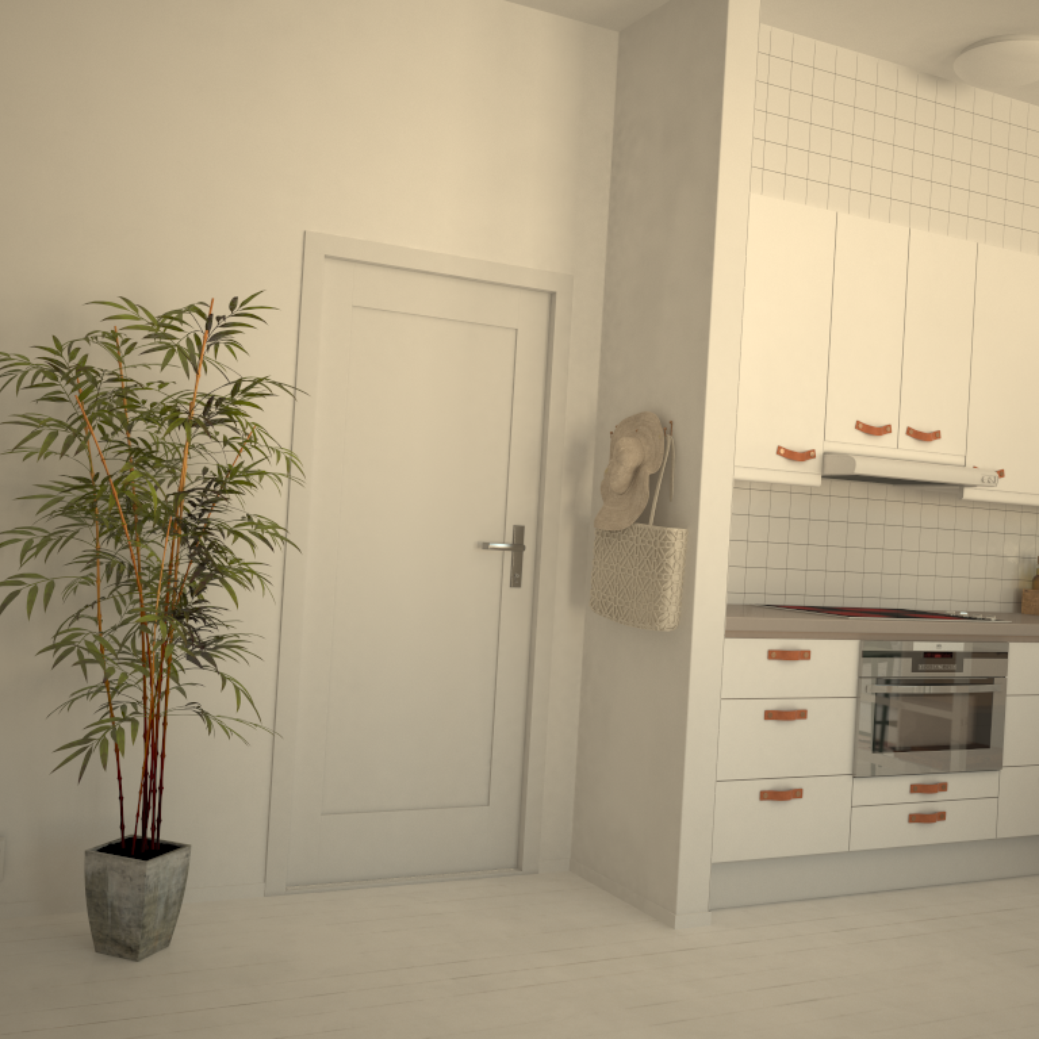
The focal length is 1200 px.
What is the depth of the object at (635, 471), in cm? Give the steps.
Opposite edges: (644, 412), (623, 529)
Real size ≈ 38.0 cm
Apparent size = sqrt((644 - 623)^2 + (529 - 412)^2) = 119 px
Distance = focal length * real size / apparent size = 1200 * 38.0 / 119 = 383.2 cm
